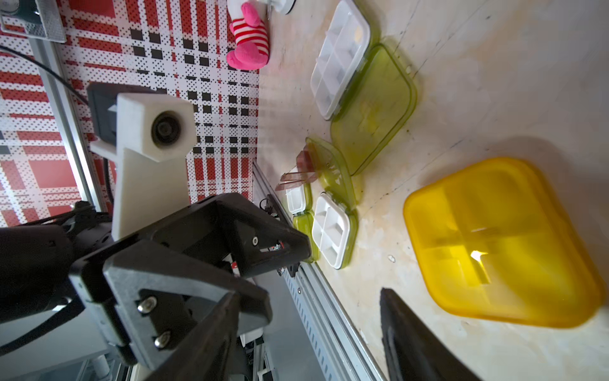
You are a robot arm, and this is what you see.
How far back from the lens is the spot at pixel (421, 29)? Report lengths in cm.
15.0 cm

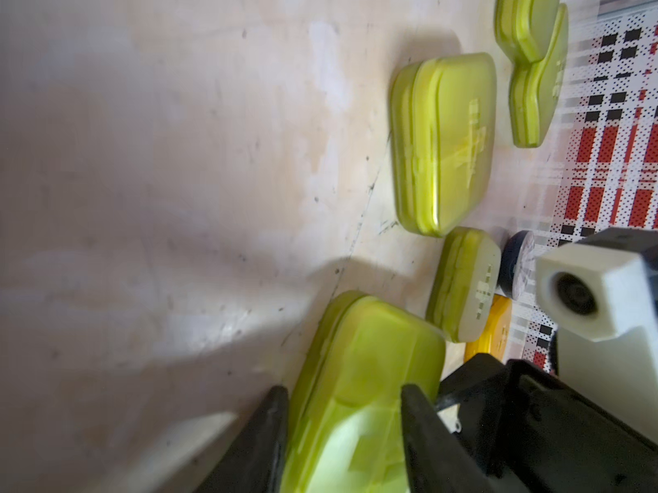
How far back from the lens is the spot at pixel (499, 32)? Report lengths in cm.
17.2 cm

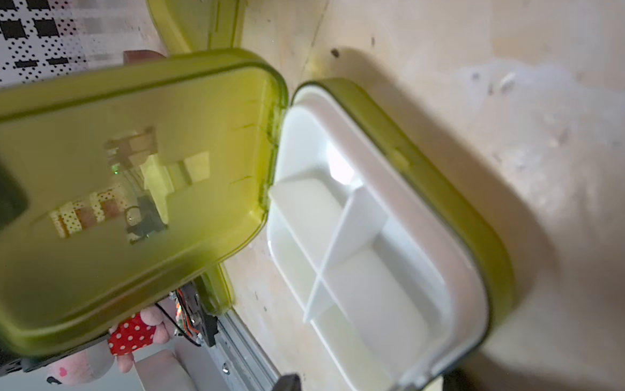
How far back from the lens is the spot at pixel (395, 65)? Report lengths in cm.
7.8 cm

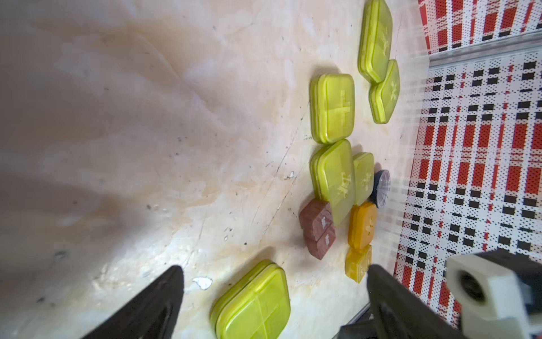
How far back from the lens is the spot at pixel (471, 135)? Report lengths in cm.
61.3 cm

